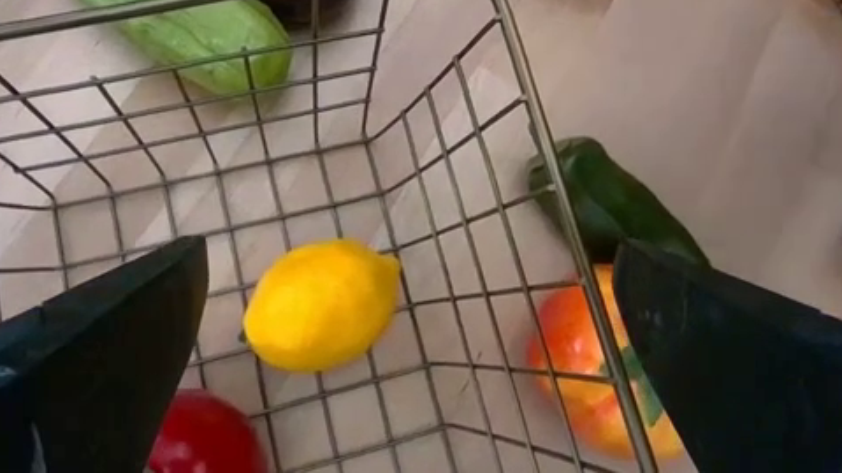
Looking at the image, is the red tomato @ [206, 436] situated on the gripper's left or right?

Left.

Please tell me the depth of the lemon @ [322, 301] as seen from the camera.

23.2 cm.

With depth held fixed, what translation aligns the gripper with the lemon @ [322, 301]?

Left: 2.8 cm, down: 7.8 cm.

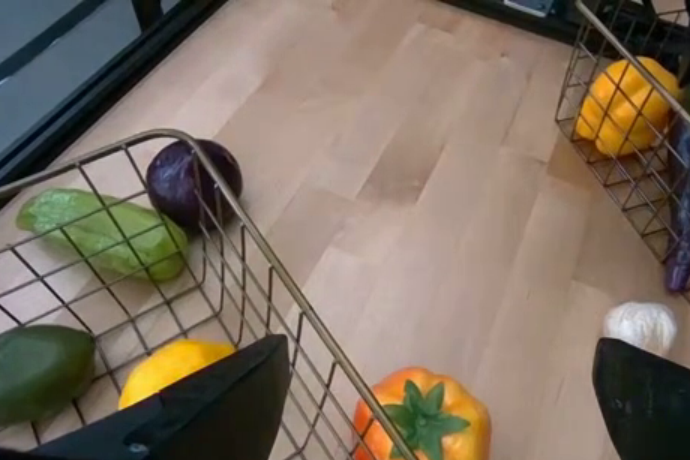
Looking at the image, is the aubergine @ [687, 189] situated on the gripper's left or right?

Right.

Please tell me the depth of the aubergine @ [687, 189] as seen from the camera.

39.8 cm.

